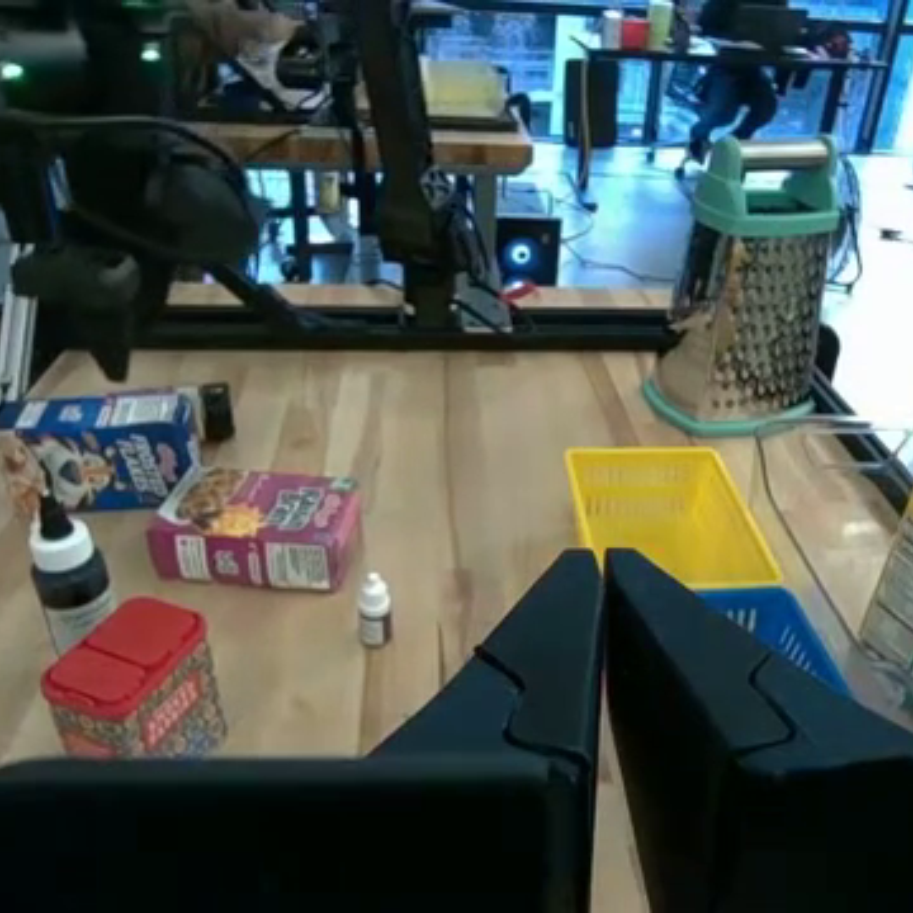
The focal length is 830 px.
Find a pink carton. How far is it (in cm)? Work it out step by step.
Position in the image: (252, 528)
Edges: (154, 520), (356, 536)
Size in pixels = sqrt((356 - 154)^2 + (536 - 520)^2) = 203 px
True size ≈ 12.6 cm
Distance from the camera = focal length * true size / size in pixels = 830 * 12.6 / 203 = 51.5 cm
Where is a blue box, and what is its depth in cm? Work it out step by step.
Position in the image: (112, 445)
Edges: (90, 396), (100, 509)
Size in pixels = sqrt((100 - 90)^2 + (509 - 396)^2) = 113 px
True size ≈ 8.1 cm
Distance from the camera = focal length * true size / size in pixels = 830 * 8.1 / 113 = 59.5 cm
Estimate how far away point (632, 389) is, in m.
0.802
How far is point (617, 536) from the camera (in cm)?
60.2
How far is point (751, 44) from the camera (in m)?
3.619
